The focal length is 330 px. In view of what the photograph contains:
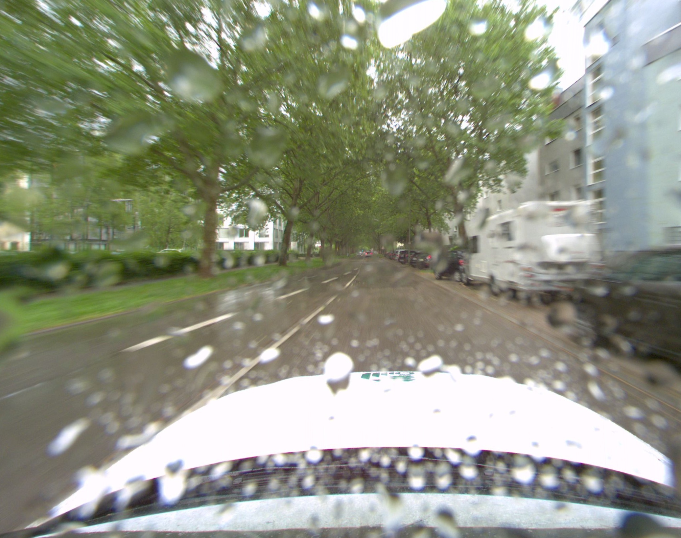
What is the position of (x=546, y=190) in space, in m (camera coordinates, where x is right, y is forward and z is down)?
(19.14, 27.58, -7.11)

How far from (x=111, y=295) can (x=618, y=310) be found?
47.8 feet

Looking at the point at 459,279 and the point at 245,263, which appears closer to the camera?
the point at 459,279

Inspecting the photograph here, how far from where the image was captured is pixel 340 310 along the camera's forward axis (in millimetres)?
8808

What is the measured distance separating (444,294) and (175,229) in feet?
166

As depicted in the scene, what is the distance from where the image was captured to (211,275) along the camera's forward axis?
18.3 metres

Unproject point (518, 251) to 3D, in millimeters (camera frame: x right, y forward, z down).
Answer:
(4763, 8157, -454)

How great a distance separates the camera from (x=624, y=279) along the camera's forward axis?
159 inches

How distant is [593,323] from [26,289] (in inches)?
731

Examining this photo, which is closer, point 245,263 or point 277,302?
point 277,302

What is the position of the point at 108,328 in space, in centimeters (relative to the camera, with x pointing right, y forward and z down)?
(-654, 1057, 164)

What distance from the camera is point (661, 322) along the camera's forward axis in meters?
3.35

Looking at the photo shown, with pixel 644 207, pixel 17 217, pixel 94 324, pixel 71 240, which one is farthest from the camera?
pixel 71 240

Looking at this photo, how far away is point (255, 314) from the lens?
357 inches

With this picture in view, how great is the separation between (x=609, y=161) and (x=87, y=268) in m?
29.6

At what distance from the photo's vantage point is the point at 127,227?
42.4 meters

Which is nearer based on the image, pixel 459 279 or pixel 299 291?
pixel 299 291

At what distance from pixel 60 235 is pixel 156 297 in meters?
33.2

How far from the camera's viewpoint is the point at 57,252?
16.0 meters

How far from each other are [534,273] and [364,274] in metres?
16.2

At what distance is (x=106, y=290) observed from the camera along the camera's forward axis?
51.8 feet

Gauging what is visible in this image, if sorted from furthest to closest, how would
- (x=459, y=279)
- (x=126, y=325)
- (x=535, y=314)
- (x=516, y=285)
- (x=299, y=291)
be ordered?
(x=459, y=279) > (x=299, y=291) > (x=126, y=325) > (x=516, y=285) > (x=535, y=314)

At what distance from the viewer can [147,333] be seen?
7318 millimetres
